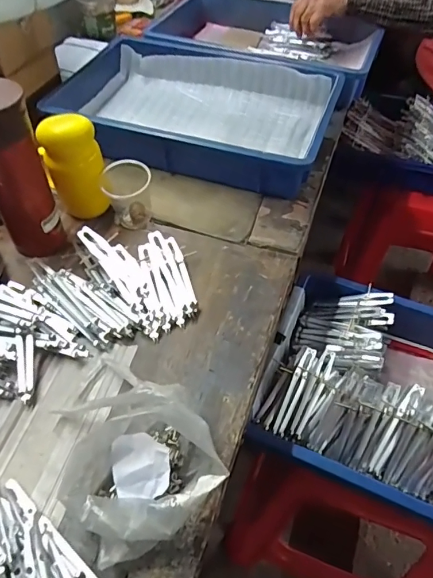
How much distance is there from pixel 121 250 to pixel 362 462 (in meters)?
0.39

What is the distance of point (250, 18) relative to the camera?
3.353 ft

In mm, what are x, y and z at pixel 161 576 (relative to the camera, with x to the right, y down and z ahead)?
(-45, 236, 373)

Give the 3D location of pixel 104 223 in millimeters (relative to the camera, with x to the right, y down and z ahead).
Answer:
(-160, -94, 652)

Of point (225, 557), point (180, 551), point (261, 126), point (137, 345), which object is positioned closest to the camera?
point (180, 551)

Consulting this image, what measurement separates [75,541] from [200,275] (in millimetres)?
315

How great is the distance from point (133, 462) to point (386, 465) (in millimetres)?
302

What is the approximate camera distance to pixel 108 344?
511mm

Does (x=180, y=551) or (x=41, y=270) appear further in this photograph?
(x=41, y=270)

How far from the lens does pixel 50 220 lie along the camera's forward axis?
1.875ft

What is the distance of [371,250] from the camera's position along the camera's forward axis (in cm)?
99.7

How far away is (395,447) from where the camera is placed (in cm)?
52.9

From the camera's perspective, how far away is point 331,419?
0.55 metres

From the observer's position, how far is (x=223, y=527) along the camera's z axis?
89.5 centimetres

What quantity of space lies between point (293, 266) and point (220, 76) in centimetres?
45.5

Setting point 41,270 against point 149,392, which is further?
point 41,270

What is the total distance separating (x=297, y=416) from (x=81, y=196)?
15.88 inches

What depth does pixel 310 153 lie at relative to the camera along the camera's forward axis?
0.62 m

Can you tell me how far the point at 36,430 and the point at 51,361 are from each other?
0.264 ft

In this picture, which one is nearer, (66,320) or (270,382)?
(66,320)

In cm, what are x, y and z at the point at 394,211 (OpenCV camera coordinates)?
(37.4, -16.3, 95.3)

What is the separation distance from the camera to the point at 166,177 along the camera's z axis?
2.299 ft

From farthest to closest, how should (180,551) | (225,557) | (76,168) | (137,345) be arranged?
(225,557)
(76,168)
(137,345)
(180,551)
